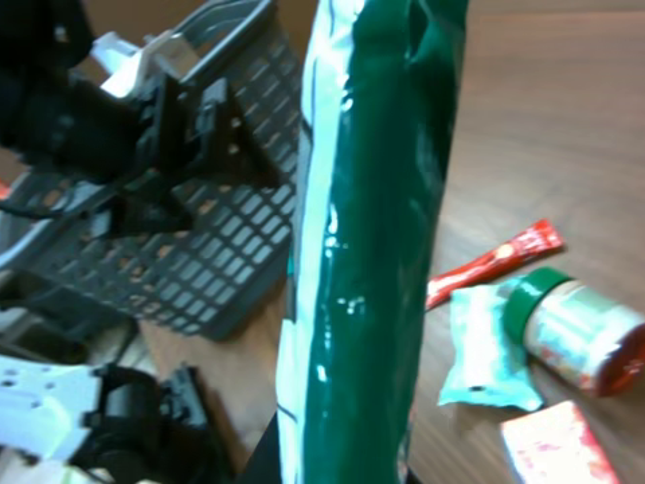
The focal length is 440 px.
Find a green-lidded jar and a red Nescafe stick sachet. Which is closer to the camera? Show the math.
Green-lidded jar: pixel (587, 335), depth ≈ 29.1 cm
Red Nescafe stick sachet: pixel (536, 241), depth ≈ 42.0 cm
Comparison: 29.1 < 42.0
Closer to the camera: green-lidded jar
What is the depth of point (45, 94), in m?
0.217
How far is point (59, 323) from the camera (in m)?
1.864
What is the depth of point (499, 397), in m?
0.338
